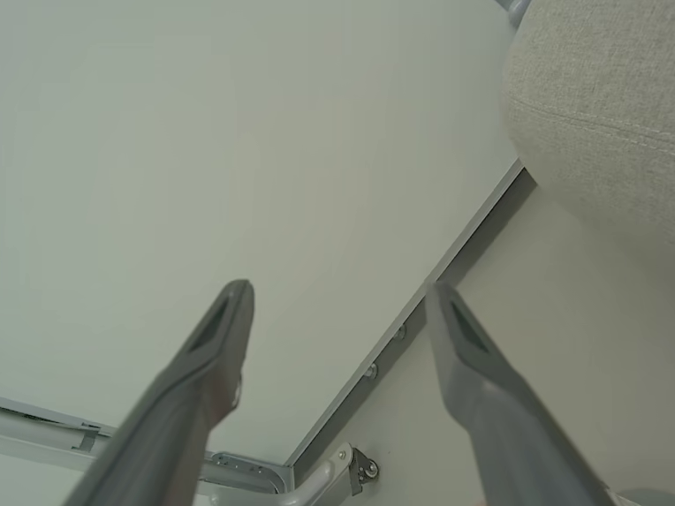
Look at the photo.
For pixel (x=214, y=208) and pixel (x=542, y=109), how much farther from the camera is the first, in inches? Format: JSON
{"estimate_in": 13.5}
How far is pixel (x=491, y=5) away from pixel (x=210, y=85), in inches? Format: JSON
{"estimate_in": 15.6}
Tell me the distance from the camera to pixel (x=85, y=407). Answer in inches. Format: JSON
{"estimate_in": 30.8}
